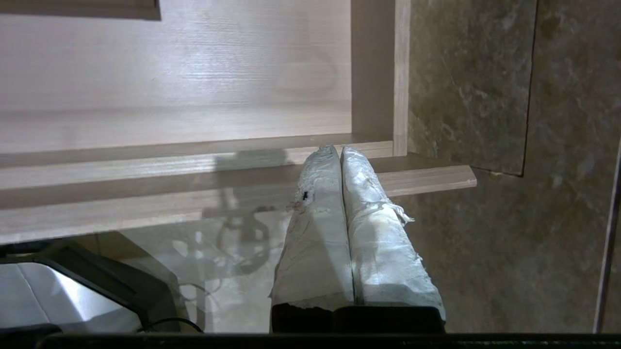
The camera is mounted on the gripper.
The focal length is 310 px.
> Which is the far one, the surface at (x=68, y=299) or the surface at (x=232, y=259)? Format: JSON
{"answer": "surface at (x=232, y=259)"}
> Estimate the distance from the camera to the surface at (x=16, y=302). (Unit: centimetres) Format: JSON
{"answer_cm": 41.9}
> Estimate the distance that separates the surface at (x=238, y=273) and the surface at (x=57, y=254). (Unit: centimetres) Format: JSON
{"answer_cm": 31.7}
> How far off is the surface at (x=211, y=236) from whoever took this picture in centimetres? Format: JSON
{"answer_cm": 63.5}
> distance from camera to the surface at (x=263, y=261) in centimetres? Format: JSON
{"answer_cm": 67.5}
